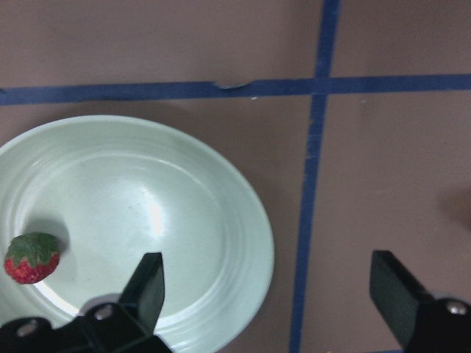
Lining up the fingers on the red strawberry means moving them 5.6 inches left and 0.9 inches down.
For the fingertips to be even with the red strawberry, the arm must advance 1.7 inches.
